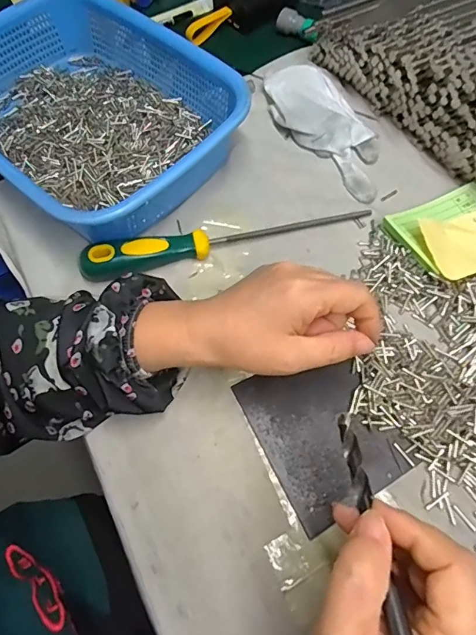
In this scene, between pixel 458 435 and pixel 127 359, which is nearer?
pixel 127 359

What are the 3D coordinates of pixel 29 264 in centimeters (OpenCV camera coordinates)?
(-19.0, -4.8, 39.4)

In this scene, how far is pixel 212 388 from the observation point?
342mm

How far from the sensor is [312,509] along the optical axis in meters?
0.315

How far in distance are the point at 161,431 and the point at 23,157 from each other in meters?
0.289

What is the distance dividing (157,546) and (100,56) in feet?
1.597

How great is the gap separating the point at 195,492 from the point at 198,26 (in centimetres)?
48.3

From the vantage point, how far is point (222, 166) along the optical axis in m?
0.424

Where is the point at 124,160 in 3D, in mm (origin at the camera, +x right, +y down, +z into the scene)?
(-107, -147, 403)

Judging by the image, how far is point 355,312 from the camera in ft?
0.936

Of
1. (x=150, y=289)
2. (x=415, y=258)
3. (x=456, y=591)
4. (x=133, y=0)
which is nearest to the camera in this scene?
(x=456, y=591)

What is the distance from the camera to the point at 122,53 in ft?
1.541

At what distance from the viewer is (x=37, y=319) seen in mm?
297

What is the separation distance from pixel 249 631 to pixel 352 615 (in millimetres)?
115

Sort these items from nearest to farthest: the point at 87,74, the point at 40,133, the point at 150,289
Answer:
the point at 150,289 < the point at 40,133 < the point at 87,74

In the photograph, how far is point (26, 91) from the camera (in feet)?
1.464

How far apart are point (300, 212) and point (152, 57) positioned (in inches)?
9.67

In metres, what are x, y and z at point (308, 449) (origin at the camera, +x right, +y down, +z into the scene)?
(0.046, 0.089, 0.329)

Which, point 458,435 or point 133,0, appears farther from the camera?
point 133,0

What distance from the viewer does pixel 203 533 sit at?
308 millimetres

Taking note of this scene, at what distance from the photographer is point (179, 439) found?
32.8 cm

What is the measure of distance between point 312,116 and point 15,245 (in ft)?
1.011

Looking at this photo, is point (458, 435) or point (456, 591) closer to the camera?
point (456, 591)
